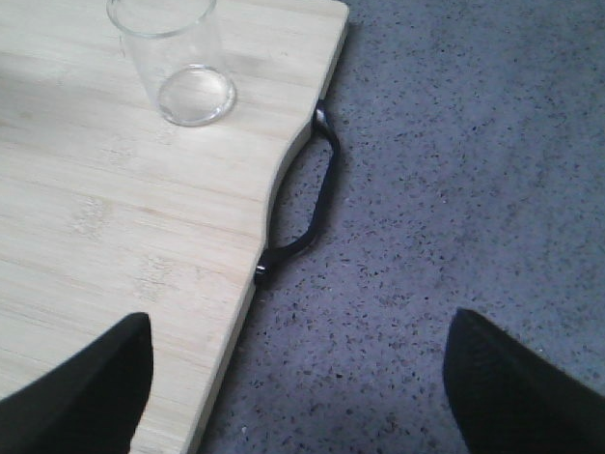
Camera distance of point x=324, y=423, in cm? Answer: 19.5 cm
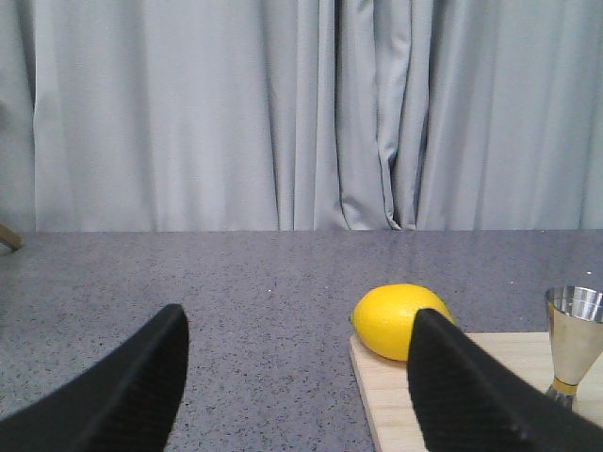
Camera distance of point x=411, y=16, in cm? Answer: 66.1 cm
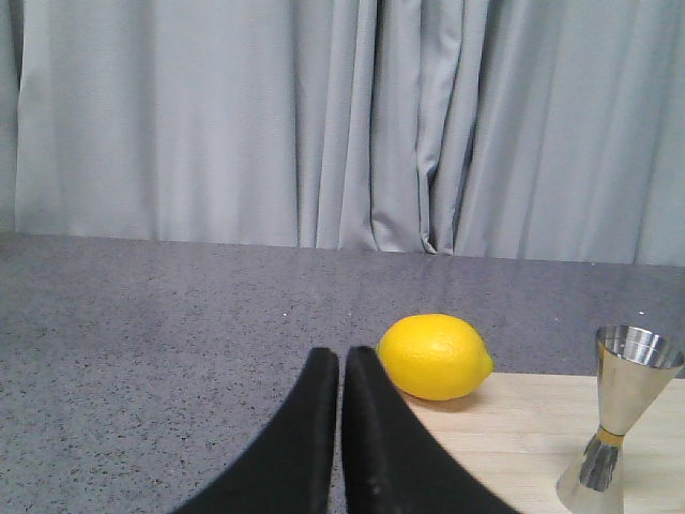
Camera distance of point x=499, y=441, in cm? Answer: 38.9 cm
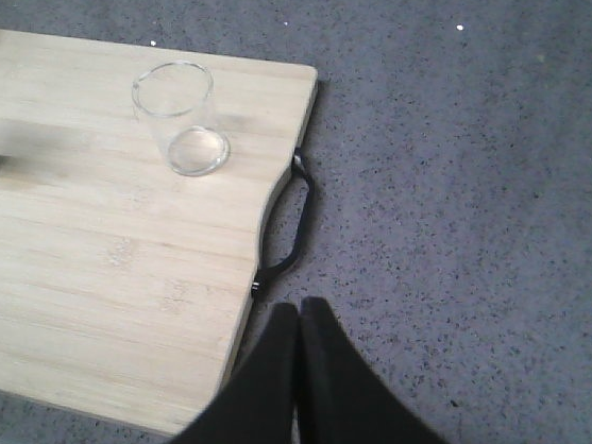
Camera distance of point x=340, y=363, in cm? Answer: 8.8 cm
